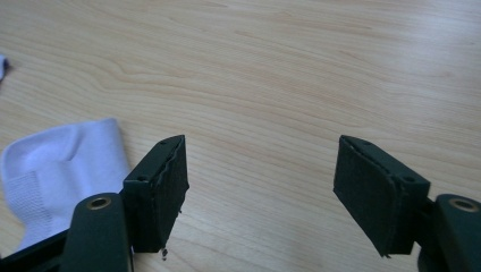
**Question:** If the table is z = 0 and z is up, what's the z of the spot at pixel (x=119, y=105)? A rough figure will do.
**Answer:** approx. 0 cm

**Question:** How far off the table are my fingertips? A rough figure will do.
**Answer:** approx. 5 cm

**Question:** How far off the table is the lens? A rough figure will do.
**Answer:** approx. 15 cm

